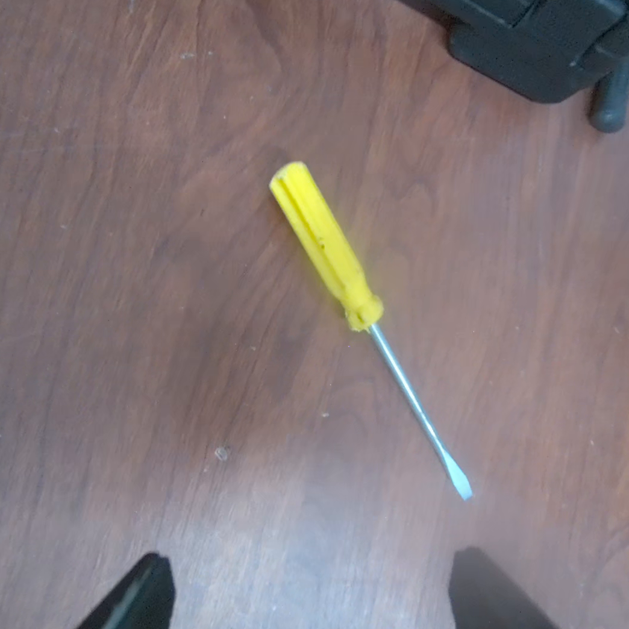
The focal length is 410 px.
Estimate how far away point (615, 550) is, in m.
0.219
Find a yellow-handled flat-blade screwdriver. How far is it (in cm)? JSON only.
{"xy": [298, 196], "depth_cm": 16.1}
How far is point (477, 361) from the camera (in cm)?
20.0
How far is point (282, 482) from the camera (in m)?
0.171
